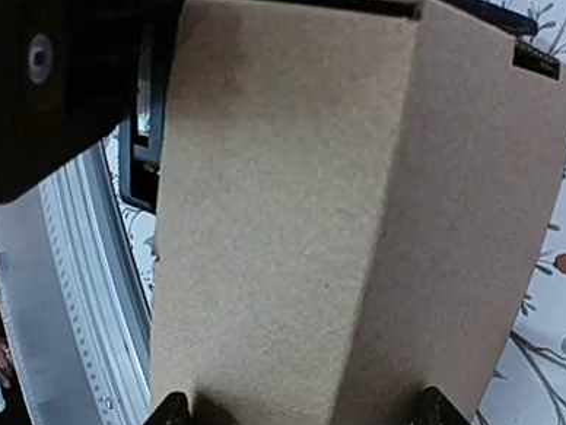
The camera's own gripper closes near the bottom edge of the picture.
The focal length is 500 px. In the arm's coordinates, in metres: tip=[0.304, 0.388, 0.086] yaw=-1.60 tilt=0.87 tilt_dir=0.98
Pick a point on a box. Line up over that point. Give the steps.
Box: pixel (363, 159)
Where the gripper would land: (303, 415)
Gap right in the image ≈ 0.023 m
Gap up in the image ≈ 0.052 m
Image right, in the arm's axes = (cos(yaw), sin(yaw)) = (cos(-1.60), sin(-1.60)) = (-0.029, -1.000)
Image up, in the arm's axes = (-sin(yaw), cos(yaw)) = (1.000, -0.029)
Move = gap right * image right + gap up * image up = 0.023 * (-0.029, -1.000) + 0.052 * (1.000, -0.029) = (0.051, -0.025) m
New position = tip + move = (0.304, 0.388) + (0.051, -0.025) = (0.355, 0.363) m
Distance to move = sqrt(0.051^2 + (-0.025)^2) = 0.057 m
Lined up before the move (within 0.02 m)? 0.057 >= 0.02, so no
